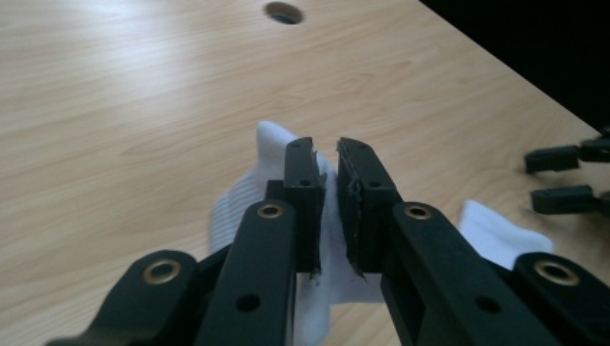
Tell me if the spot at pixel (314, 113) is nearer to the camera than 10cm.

no

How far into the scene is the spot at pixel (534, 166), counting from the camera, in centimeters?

29.9

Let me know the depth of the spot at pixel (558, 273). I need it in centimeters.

6.1

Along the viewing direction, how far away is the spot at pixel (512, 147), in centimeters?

32.5

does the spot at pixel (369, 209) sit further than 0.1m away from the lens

no

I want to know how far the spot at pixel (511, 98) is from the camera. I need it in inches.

15.1

